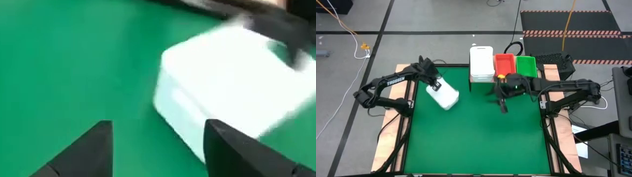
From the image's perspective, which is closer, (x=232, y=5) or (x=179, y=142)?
(x=179, y=142)

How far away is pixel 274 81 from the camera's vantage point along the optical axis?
421mm

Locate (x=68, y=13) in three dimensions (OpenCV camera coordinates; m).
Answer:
(-0.145, -0.121, 0.541)

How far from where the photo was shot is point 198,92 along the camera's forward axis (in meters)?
0.387

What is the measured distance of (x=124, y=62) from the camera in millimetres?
504

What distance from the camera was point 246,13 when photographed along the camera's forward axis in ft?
2.077

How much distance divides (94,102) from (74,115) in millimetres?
33

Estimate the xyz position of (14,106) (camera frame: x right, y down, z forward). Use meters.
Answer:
(-0.176, 0.022, 0.411)

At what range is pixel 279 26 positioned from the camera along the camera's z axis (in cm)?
39.9

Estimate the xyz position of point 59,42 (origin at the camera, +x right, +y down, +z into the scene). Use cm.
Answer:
(-14.5, -6.8, 49.6)

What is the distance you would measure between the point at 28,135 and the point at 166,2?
34.3cm

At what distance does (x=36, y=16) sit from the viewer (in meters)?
0.519

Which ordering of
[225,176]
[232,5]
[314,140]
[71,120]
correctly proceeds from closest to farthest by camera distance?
[225,176]
[71,120]
[314,140]
[232,5]

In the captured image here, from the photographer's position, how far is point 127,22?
1.847 ft

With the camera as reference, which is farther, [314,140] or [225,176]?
[314,140]

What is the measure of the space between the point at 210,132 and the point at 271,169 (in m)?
0.029

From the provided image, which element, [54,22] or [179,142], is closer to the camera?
[179,142]

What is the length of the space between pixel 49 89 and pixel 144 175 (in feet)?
0.534

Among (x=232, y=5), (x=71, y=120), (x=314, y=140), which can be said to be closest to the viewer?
(x=71, y=120)

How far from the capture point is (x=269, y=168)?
0.247 ft

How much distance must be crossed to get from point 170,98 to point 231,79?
74 millimetres

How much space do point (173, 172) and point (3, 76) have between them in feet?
0.809

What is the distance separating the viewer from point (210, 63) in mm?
415
